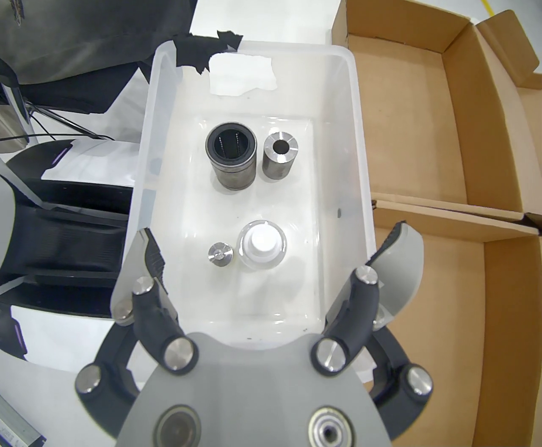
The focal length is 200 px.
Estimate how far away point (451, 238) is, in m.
0.260
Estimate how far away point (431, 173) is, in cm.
27.9
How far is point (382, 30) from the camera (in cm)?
30.9
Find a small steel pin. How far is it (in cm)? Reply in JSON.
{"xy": [221, 255], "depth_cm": 21.9}
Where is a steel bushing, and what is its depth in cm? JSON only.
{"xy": [280, 155], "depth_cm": 22.2}
